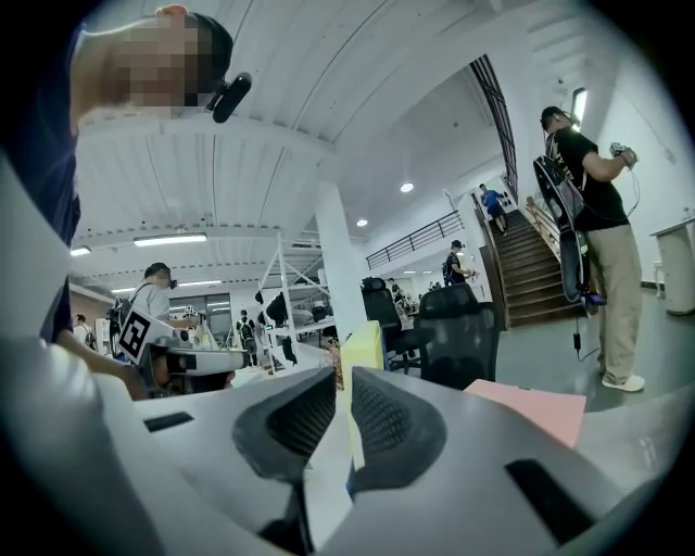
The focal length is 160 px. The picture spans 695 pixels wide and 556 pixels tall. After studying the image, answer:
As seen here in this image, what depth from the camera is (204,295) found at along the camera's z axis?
15.501 ft

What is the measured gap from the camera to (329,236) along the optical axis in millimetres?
1662

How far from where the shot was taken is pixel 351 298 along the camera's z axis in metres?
1.579

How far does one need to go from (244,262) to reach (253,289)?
74.76 inches

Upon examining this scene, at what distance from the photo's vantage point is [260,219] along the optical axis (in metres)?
2.464

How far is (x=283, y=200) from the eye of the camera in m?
2.186

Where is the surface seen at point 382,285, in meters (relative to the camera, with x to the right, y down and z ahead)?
(0.425, 0.063, 1.952)

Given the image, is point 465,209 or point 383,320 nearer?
point 383,320

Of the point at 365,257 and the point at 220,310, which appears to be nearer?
the point at 220,310

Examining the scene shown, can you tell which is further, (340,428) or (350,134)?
(350,134)

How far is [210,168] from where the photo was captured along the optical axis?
49.95 inches

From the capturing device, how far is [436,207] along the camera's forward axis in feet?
19.737

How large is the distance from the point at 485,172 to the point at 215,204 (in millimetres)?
8252

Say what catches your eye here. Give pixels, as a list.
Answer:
- yellow folder (364, 345)

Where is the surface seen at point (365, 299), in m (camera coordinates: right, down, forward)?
(0.206, 0.224, 1.878)

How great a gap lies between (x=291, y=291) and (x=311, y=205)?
1258mm

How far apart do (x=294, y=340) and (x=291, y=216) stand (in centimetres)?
202.7

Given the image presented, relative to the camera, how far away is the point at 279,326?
1.662 meters
